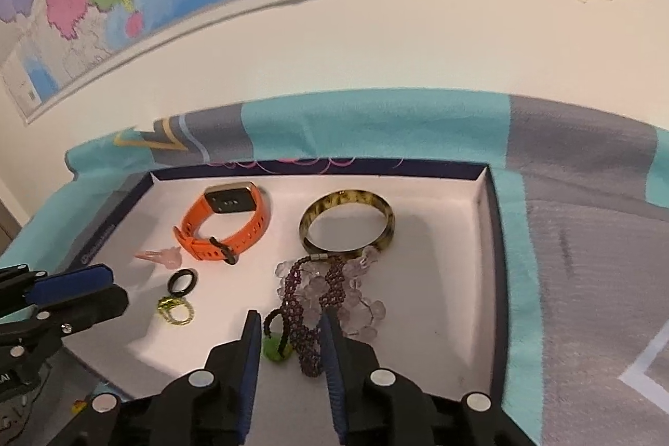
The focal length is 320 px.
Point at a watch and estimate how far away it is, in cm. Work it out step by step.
Pixel: (242, 197)
Edges: (193, 256), (257, 187)
Size in the image = sqrt((257 - 193)**2 + (256 - 187)**2) = 94 px
Real size ~ 6.7 cm
Distance from the camera = focal length * real size / size in the image = 320 * 6.7 / 94 = 22.8 cm
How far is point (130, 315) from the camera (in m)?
0.206
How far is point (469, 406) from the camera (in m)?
0.063
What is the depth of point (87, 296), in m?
0.137
